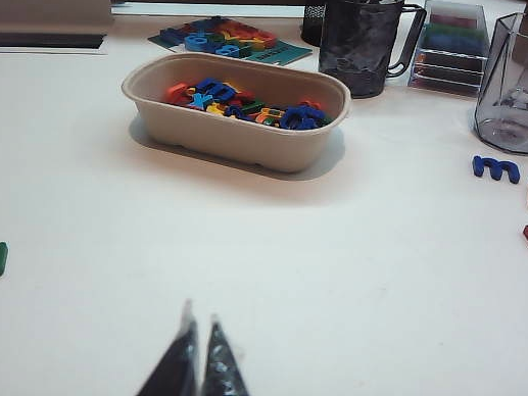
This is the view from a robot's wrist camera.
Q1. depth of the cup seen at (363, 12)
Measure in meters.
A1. 0.440 meters

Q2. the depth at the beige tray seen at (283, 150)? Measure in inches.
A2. 13.7 inches

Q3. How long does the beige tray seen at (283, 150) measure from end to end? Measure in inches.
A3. 6.6 inches

